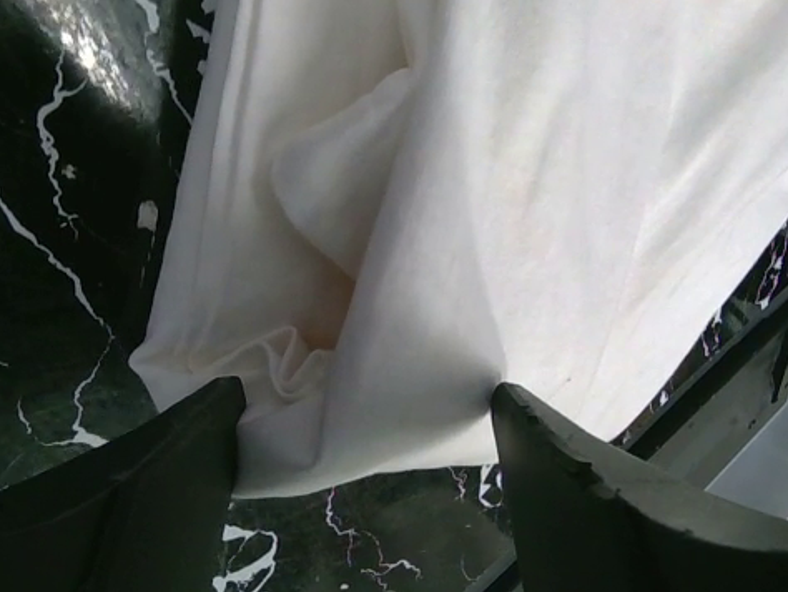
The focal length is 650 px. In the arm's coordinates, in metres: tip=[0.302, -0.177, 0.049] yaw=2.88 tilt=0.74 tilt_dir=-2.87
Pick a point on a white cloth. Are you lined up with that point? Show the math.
White cloth: at (499, 147)
Going straight down, the gripper lands at: (366, 399)
Gap right in the picture ~ 0.040 m
Gap up in the picture ~ 0.052 m
Picture right, in the arm's axes = (cos(yaw), sin(yaw)) = (cos(2.88), sin(2.88)) = (-0.966, 0.259)
Picture up, in the arm's axes = (-sin(yaw), cos(yaw)) = (-0.259, -0.966)
Move = gap right * picture right + gap up * picture up = 0.040 * (-0.966, 0.259) + 0.052 * (-0.259, -0.966) = (-0.052, -0.040) m
New position = tip + move = (0.302, -0.177) + (-0.052, -0.040) = (0.250, -0.217) m
Length of the move = sqrt((-0.052)**2 + (-0.040)**2) = 0.066 m
Lined up (within 0.02 m)? 0.066 >= 0.02, so no
